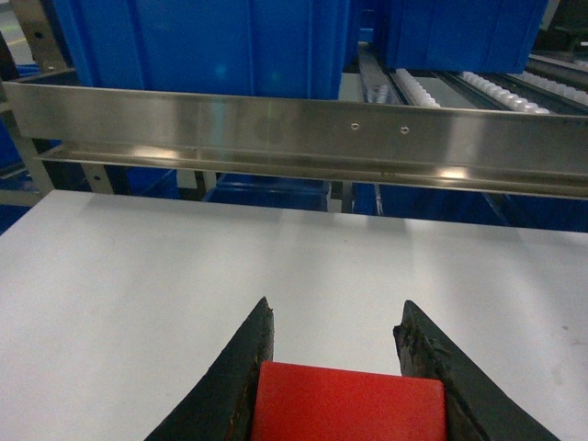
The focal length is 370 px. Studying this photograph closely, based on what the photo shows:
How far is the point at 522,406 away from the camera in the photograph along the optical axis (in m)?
0.331

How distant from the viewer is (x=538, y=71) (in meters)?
0.900

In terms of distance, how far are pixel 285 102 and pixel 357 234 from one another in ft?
0.673

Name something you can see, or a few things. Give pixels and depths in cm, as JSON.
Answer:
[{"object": "red magnetic block", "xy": [344, 404], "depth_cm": 6.5}]

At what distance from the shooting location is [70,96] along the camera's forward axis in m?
0.444

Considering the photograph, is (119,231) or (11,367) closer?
(11,367)

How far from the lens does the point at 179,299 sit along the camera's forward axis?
42.5 centimetres

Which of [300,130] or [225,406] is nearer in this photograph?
[225,406]

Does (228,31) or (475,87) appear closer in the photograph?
(228,31)

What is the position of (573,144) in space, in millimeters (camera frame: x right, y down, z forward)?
(305, -95, 411)

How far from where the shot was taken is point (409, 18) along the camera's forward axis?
0.800 m

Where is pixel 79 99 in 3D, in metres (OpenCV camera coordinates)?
(-0.274, -0.159, 0.445)

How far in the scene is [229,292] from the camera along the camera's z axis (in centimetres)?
43.3

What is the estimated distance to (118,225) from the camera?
52.6 centimetres

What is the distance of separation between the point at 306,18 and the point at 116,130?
271mm

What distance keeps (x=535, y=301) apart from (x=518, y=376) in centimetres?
11.1

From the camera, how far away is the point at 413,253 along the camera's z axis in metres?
0.487

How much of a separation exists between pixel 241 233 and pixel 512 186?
355mm
